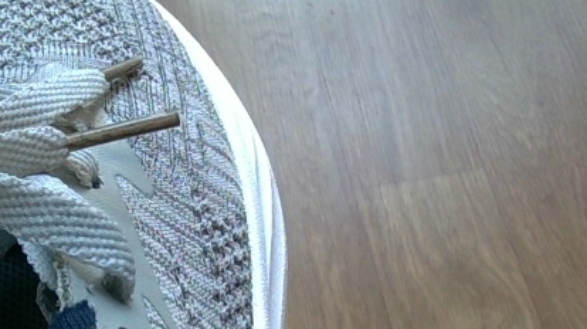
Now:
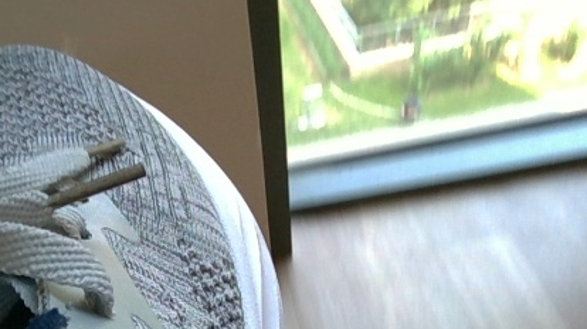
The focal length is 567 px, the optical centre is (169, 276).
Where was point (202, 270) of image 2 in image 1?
moved
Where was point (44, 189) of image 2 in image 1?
moved
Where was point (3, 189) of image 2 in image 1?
moved
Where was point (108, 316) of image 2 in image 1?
moved
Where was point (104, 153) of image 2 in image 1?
moved
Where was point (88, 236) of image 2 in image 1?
moved
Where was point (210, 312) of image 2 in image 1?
moved
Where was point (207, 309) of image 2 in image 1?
moved
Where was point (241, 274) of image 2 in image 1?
moved
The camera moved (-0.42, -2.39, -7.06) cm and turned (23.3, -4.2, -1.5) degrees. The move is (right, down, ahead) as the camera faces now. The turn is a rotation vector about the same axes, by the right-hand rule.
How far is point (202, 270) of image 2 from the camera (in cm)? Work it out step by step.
In image 1: it moved, so can't triangulate
Depth: about 12.7 cm
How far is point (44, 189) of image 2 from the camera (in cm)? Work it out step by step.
In image 1: it moved, so can't triangulate
Depth: about 11.6 cm
